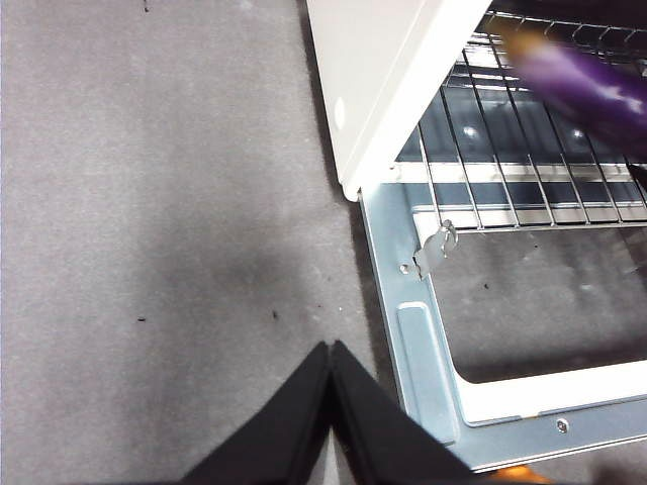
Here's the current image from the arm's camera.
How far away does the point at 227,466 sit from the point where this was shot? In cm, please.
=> It's roughly 7.1 centimetres from the lens.
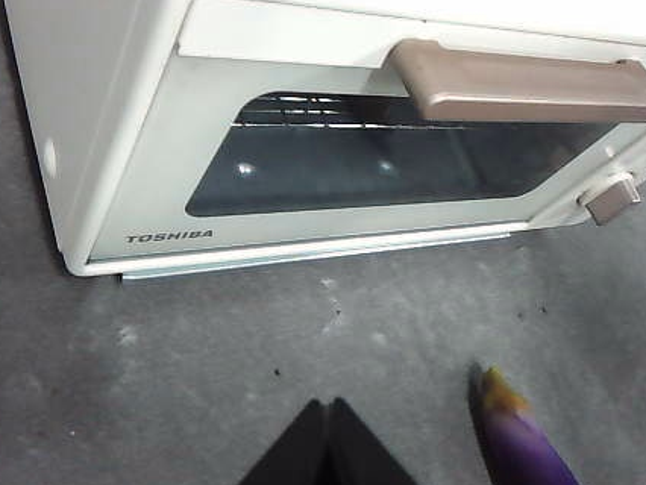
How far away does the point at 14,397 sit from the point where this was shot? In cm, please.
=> It's roughly 30.0 centimetres from the lens.
